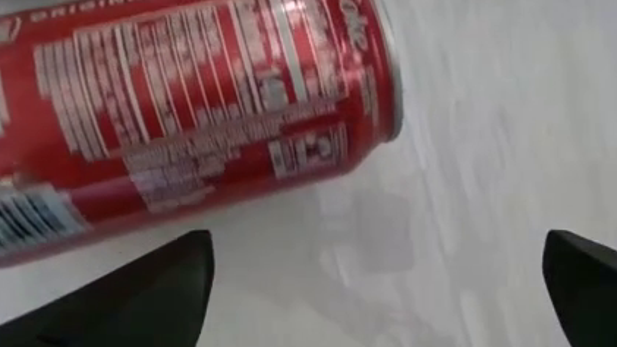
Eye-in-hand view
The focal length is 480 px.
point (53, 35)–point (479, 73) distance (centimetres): 14.9
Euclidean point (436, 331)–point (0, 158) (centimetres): 15.5
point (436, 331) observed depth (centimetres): 18.5
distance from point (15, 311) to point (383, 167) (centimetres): 14.1
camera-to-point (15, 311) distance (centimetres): 17.3
